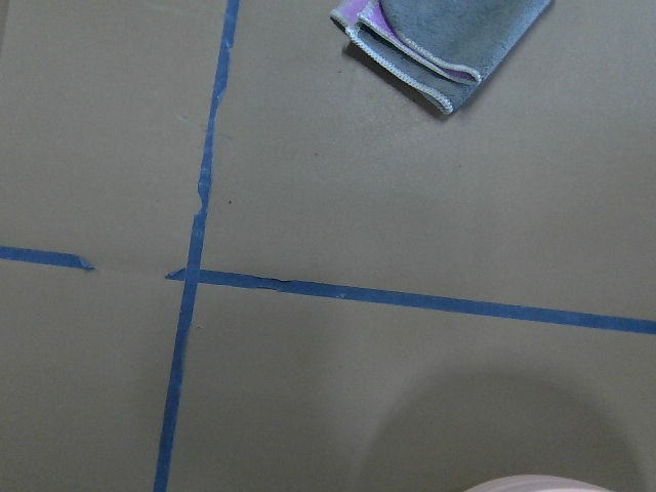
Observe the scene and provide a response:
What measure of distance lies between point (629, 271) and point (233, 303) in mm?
292

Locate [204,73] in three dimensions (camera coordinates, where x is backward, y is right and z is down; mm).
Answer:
(-365, -96, -132)

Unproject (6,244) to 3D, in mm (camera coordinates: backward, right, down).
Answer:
(-356, -243, 0)

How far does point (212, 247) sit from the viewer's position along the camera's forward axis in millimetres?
353

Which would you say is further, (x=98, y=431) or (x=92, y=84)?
(x=92, y=84)

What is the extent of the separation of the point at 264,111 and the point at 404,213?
0.432ft

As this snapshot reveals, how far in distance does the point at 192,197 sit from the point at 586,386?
1.050 feet

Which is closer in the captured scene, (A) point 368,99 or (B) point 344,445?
(B) point 344,445

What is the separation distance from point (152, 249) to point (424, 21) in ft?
0.870

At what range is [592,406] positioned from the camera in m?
0.339

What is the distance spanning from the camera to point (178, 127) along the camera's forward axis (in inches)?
14.25

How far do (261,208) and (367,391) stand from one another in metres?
0.155

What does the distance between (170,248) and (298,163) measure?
11.5 cm

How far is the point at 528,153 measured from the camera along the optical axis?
1.168 ft

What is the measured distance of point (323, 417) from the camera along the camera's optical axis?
1.118 ft

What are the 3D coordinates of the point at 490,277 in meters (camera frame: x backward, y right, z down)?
(-0.348, 0.118, 0.024)

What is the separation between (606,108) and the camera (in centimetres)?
35.8

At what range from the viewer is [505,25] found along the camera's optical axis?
347mm

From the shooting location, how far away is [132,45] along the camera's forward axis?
369 millimetres

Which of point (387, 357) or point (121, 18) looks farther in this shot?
point (121, 18)

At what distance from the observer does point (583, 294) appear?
1.135ft
